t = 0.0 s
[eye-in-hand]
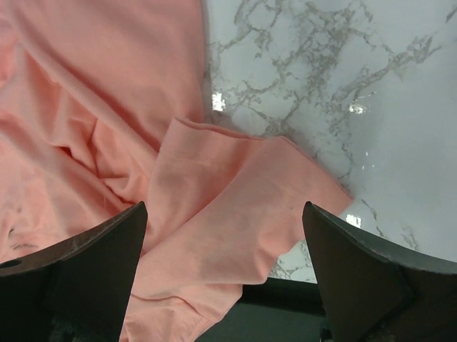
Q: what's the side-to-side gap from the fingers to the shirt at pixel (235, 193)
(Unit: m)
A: right 0.008
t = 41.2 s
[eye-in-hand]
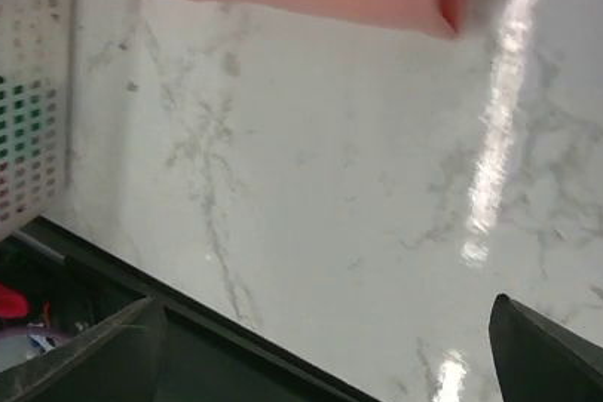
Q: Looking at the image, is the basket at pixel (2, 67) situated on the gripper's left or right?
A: left
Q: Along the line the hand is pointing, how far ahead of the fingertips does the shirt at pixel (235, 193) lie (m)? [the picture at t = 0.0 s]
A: 0.026
